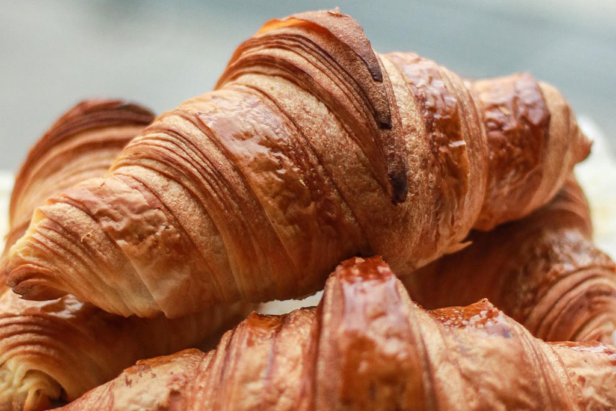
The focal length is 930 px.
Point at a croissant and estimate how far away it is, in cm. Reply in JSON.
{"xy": [301, 174], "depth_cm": 23.0}
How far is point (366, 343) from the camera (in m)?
0.204
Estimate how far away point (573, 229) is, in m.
0.299
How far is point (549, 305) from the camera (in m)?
0.275
